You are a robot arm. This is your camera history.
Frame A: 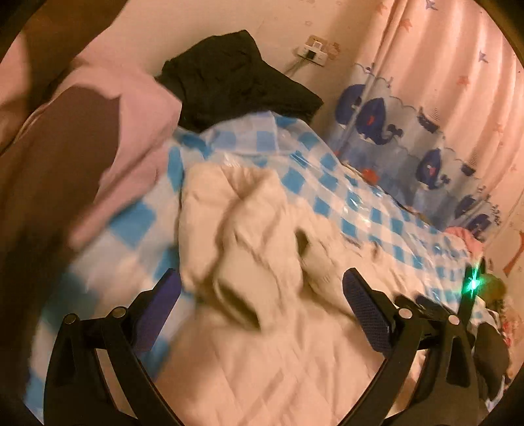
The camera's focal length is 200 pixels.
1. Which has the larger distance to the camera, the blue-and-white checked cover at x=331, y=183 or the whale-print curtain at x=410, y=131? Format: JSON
{"value": "whale-print curtain"}
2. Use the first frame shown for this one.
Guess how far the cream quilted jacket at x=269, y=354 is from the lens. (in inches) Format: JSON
{"value_in": 6.9}
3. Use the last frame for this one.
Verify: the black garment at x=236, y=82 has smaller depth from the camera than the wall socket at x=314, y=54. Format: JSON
{"value": true}
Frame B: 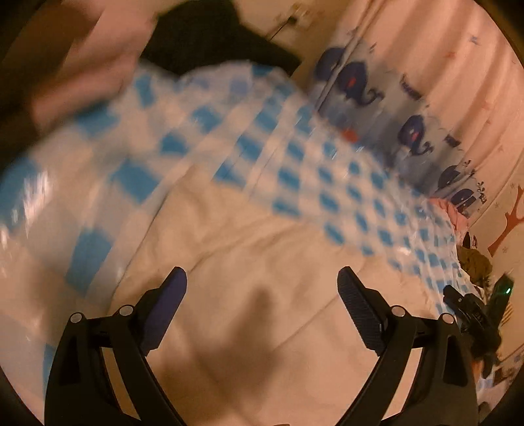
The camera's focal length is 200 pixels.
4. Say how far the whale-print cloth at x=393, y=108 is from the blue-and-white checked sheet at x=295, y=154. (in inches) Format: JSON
{"value_in": 27.5}
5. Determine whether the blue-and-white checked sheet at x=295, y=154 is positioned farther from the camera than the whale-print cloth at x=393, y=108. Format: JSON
{"value": false}
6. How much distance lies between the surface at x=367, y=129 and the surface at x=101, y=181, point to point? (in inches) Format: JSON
{"value_in": 39.8}
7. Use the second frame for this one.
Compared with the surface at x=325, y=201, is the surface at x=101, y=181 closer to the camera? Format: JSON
{"value": true}
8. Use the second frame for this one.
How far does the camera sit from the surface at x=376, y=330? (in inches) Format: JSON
{"value_in": 2.4}
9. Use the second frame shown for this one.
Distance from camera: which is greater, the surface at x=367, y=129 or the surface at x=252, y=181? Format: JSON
{"value": "surface at x=367, y=129"}
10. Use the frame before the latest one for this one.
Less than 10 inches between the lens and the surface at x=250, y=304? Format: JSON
{"value": true}
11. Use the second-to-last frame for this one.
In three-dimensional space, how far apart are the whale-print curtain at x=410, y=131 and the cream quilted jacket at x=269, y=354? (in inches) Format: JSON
{"value_in": 39.9}
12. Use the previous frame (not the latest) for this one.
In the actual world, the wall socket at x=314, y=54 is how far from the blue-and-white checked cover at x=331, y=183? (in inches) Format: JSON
{"value_in": 27.5}
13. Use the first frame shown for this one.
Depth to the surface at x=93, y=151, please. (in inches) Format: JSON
{"value_in": 3.1}
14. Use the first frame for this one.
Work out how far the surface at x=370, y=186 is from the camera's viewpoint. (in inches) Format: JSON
{"value_in": 26.0}
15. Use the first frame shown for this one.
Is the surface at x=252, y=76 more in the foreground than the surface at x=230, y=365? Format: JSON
{"value": false}
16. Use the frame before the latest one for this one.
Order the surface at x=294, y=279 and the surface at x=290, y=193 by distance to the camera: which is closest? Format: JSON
{"value": "surface at x=294, y=279"}
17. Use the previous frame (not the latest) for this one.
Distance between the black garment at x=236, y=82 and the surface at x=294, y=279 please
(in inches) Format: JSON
{"value_in": 19.5}
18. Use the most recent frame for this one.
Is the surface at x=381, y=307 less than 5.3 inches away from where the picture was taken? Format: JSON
{"value": true}
